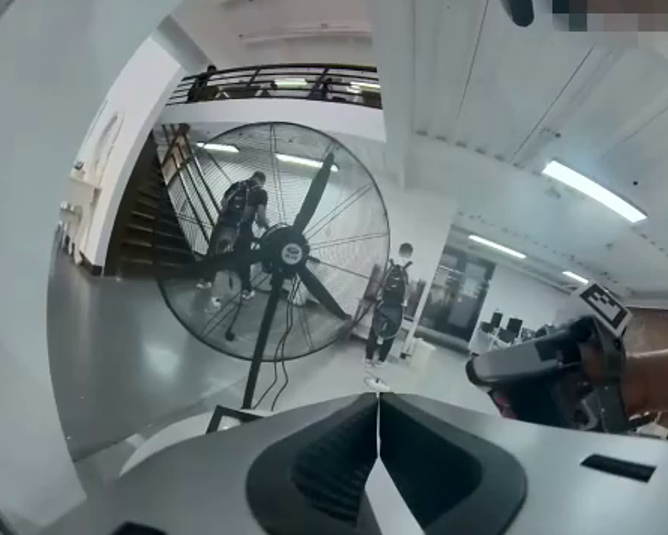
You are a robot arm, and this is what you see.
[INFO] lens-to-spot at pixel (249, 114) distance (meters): 3.11
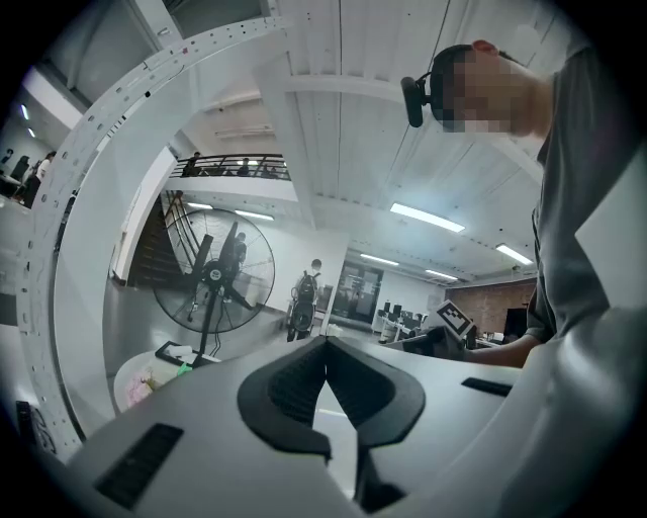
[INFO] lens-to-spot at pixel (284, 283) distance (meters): 3.61
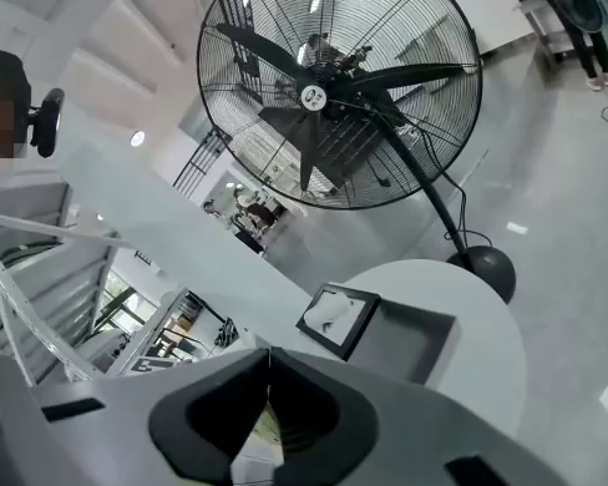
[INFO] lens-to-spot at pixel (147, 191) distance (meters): 0.53
